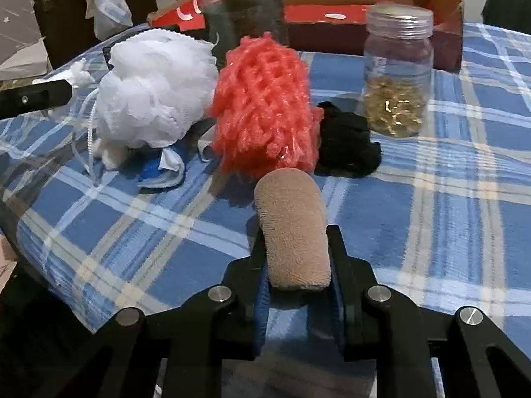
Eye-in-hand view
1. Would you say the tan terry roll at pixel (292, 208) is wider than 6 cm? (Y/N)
N
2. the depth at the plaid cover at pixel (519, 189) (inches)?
About 5.4 in from the camera.
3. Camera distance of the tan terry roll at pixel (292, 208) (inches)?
I'd say 4.1 in.
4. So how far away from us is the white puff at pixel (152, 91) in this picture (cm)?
Its depth is about 15.0 cm.
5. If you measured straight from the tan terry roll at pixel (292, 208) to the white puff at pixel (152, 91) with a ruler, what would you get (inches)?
About 4.1 in apart.
